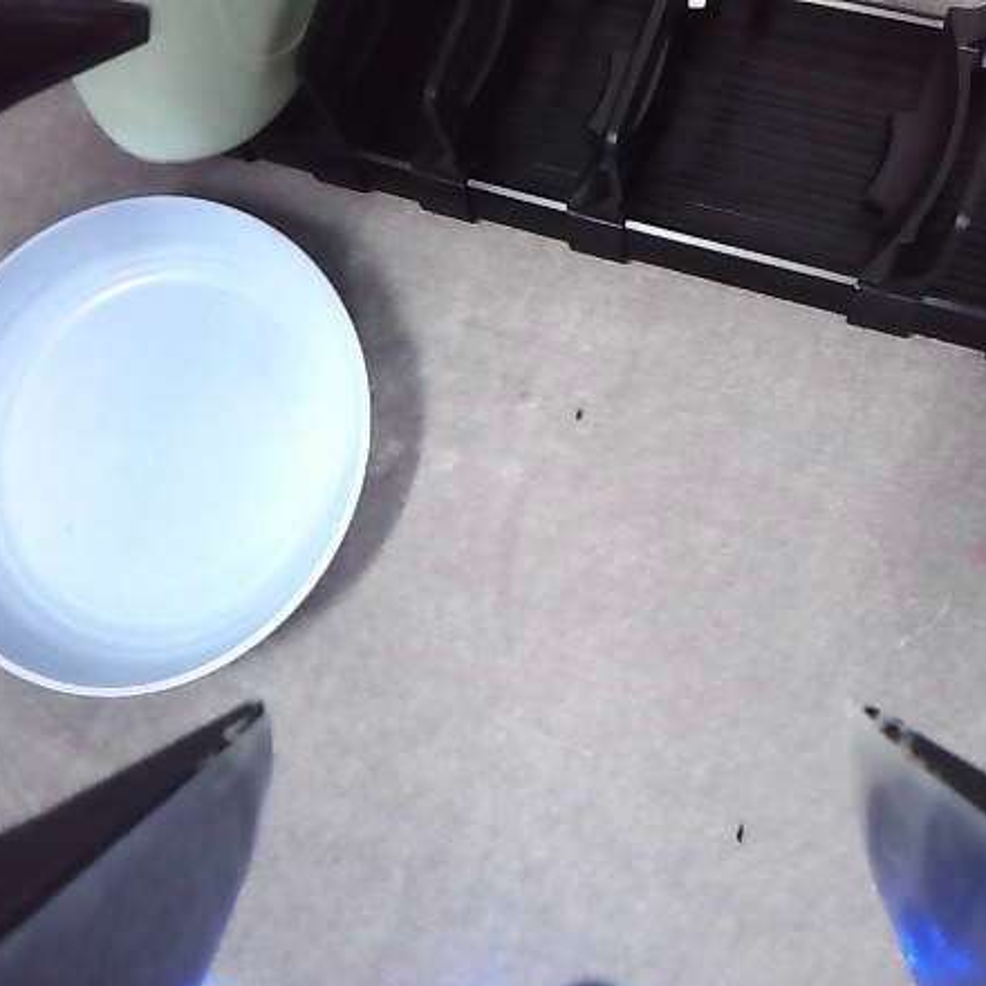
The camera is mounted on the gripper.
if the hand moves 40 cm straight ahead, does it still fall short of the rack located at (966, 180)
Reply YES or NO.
NO
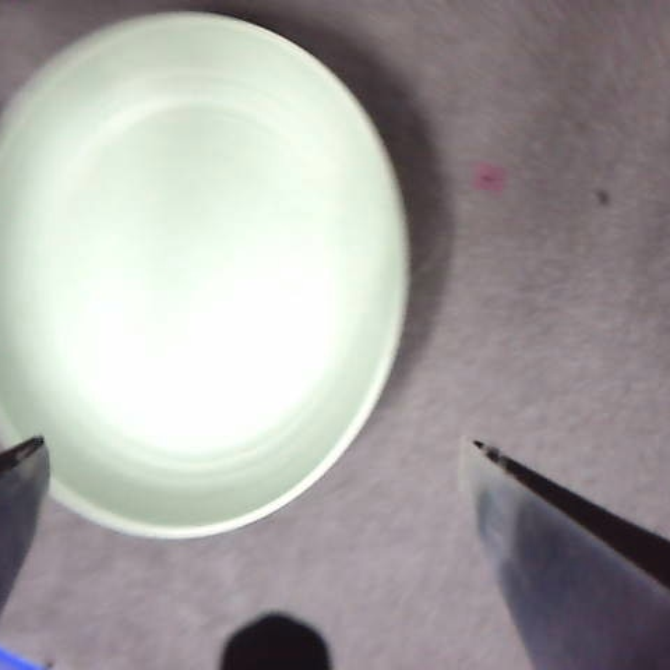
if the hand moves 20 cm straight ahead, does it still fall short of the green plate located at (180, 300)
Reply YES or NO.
NO
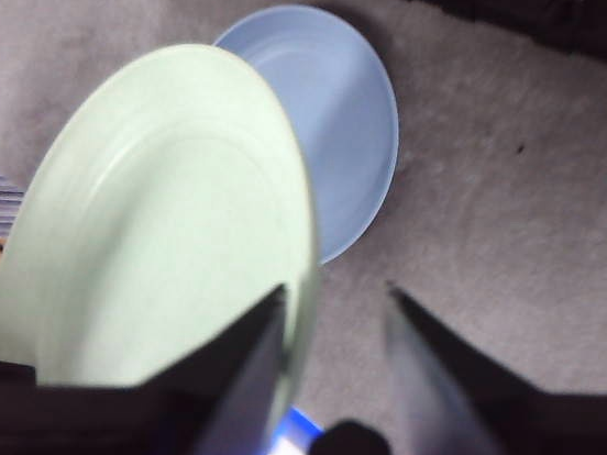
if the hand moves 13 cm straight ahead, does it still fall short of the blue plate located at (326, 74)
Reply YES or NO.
YES
